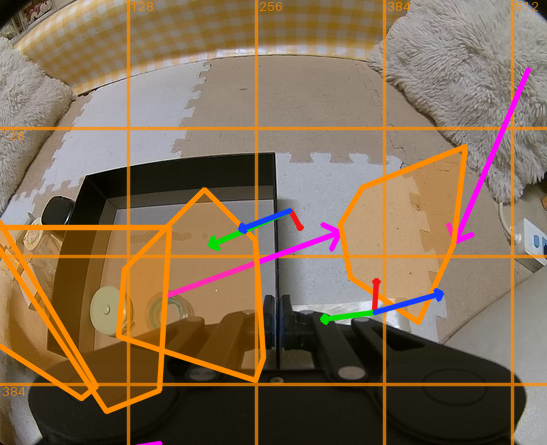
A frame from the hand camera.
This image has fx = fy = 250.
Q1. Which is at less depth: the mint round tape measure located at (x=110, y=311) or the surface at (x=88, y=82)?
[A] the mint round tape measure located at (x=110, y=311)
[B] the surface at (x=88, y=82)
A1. A

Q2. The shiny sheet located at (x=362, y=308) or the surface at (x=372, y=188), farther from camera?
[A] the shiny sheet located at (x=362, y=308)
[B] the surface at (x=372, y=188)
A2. B

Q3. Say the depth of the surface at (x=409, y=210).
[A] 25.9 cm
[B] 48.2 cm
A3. A

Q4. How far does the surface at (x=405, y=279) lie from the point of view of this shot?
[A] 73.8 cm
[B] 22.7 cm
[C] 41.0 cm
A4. B

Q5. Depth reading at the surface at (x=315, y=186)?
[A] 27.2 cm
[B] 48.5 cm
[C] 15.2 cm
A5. A

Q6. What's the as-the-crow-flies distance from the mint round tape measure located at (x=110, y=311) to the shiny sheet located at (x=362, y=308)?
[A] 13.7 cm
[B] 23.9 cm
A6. B

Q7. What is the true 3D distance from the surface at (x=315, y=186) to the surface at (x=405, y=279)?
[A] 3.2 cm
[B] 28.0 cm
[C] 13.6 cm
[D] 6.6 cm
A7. C

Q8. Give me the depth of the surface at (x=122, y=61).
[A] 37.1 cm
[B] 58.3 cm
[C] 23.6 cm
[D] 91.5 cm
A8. A

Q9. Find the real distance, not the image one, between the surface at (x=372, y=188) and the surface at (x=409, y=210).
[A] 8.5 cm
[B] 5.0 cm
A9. B

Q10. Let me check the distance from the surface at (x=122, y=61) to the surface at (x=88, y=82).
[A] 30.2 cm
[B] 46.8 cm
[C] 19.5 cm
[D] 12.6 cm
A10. D

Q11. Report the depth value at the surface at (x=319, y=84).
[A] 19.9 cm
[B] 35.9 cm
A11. B

